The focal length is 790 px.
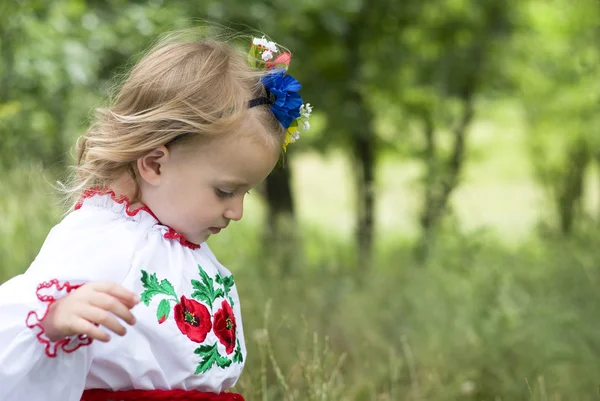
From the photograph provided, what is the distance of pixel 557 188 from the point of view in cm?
944

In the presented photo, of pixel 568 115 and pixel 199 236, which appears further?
pixel 568 115

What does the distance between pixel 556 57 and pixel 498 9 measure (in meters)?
0.93

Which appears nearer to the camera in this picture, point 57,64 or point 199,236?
point 199,236

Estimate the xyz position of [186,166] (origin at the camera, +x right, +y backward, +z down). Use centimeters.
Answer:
(-25, -174, -7)

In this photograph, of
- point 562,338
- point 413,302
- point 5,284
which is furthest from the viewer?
point 413,302

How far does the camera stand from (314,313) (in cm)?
453

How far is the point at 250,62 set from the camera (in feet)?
6.38

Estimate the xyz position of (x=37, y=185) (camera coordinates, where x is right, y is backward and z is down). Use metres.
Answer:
(-1.40, -4.21, -0.08)

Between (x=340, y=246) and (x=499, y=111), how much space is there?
3.45m

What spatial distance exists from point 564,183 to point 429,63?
8.74ft

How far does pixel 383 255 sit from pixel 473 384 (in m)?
4.79

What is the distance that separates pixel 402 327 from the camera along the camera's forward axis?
4434mm

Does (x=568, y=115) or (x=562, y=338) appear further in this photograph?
(x=568, y=115)

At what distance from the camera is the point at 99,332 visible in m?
1.38

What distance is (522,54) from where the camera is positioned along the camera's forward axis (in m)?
8.33

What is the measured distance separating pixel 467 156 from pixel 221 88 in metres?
7.63

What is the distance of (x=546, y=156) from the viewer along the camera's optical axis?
1003 centimetres

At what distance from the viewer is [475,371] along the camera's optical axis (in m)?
3.32

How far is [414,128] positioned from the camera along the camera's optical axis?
8969 mm

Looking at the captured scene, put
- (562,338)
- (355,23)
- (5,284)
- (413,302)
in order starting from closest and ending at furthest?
1. (5,284)
2. (562,338)
3. (413,302)
4. (355,23)

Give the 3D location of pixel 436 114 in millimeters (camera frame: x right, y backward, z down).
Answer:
(1360, -7887, -857)

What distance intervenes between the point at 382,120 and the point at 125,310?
7114mm
